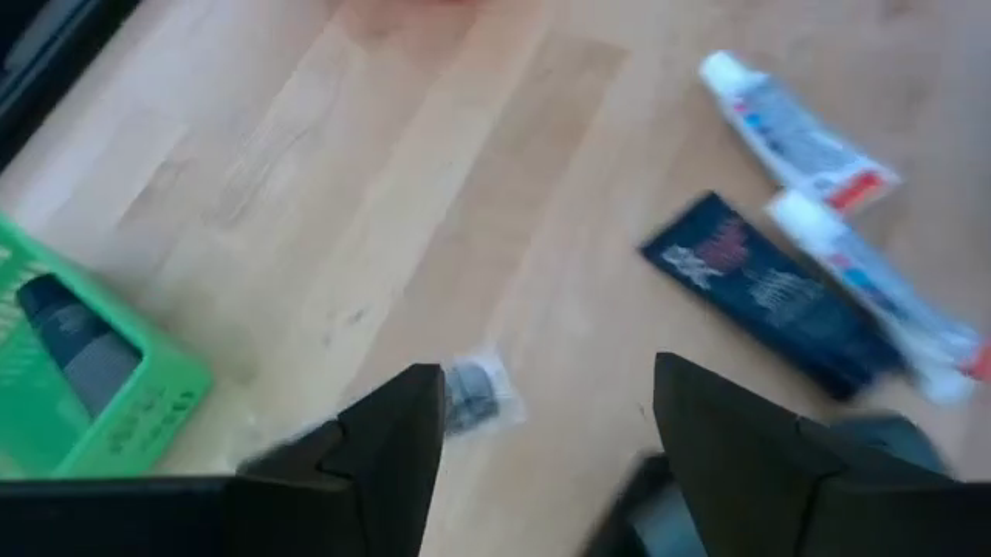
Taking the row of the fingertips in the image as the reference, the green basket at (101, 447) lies below it.
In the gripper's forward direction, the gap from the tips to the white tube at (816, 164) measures 12.3 cm.
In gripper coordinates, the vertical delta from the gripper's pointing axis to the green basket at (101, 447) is 8.0 cm down.
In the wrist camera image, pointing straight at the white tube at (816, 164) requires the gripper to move up.
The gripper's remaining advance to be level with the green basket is 7.5 cm.
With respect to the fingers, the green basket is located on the left.
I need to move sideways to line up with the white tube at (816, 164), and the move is 12.6 cm to the right.
